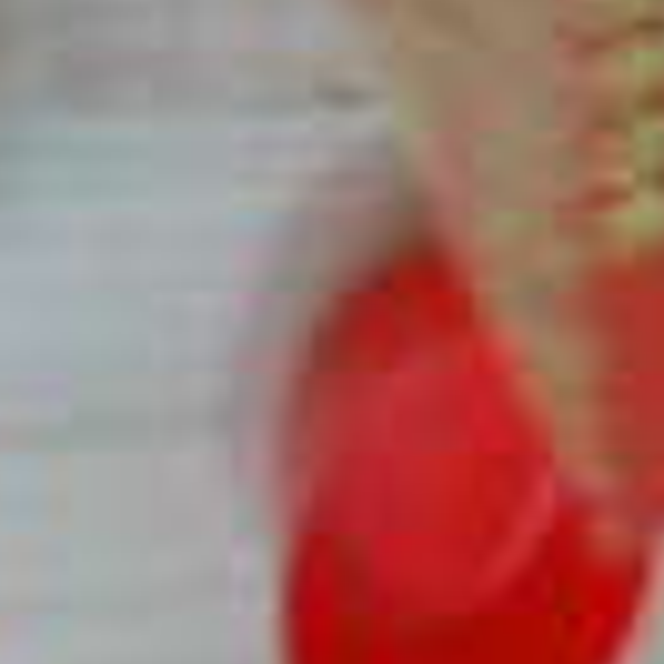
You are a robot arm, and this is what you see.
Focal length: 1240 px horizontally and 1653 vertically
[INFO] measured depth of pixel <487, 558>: 400 mm.
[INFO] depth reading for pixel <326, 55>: 328 mm.
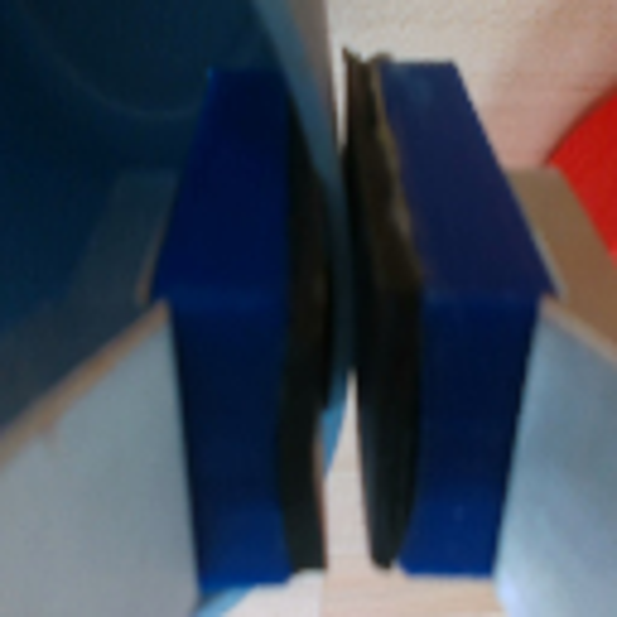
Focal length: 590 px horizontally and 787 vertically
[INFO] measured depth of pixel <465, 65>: 155 mm.
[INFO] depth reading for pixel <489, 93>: 159 mm.
